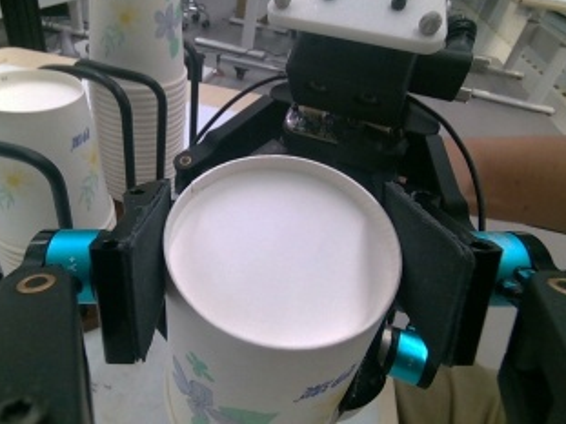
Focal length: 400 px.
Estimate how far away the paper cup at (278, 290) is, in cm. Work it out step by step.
Physical size ≈ 4.6 cm
Endpoints: (166, 290), (395, 290)
Apparent size = 395 - 166 = 229 px
Depth = focal length · physical size / apparent size = 400 · 4.6 / 229 = 8.0 cm
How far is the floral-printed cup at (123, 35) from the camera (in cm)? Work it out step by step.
Physical size ≈ 5.8 cm
Endpoints: (90, 35), (181, 35)
Apparent size = 181 - 90 = 91 px
Depth = focal length · physical size / apparent size = 400 · 5.8 / 91 = 25.5 cm
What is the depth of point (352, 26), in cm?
11.5
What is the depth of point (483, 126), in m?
2.262
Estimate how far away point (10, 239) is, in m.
0.215
